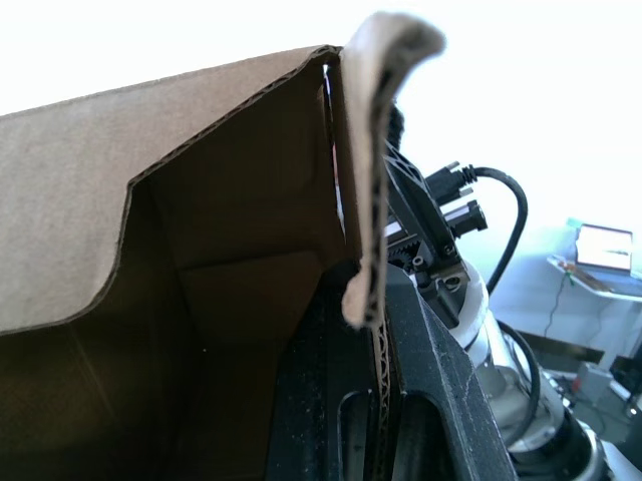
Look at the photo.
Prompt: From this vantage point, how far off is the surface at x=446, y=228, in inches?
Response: 6.5 in.

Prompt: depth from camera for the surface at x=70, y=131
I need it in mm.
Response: 66 mm.

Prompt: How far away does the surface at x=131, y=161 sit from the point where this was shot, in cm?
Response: 6.0 cm.

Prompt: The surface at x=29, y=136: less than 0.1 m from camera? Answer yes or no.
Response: Yes.

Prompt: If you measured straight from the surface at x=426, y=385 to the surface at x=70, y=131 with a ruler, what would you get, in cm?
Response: 7.2 cm.

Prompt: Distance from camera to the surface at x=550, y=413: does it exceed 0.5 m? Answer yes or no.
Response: No.

